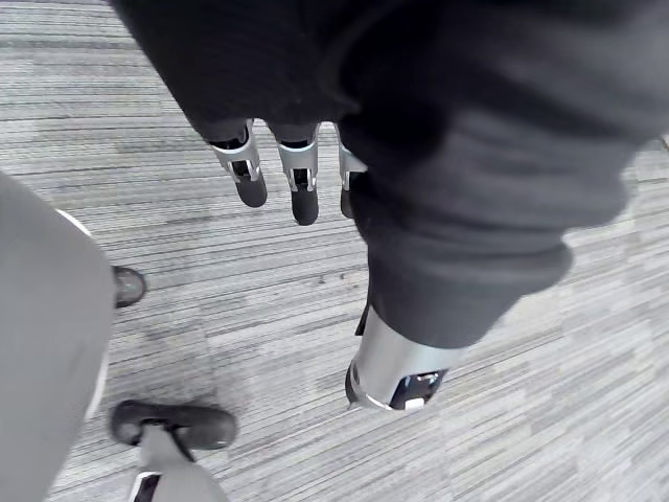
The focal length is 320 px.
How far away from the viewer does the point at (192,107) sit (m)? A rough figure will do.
about 0.09 meters
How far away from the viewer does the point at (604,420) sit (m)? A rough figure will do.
about 0.96 meters
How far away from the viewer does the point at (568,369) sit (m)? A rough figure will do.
about 0.87 meters
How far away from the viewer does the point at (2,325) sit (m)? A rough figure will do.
about 0.11 meters
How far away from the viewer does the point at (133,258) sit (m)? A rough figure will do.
about 0.51 meters
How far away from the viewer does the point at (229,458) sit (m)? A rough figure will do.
about 0.56 meters
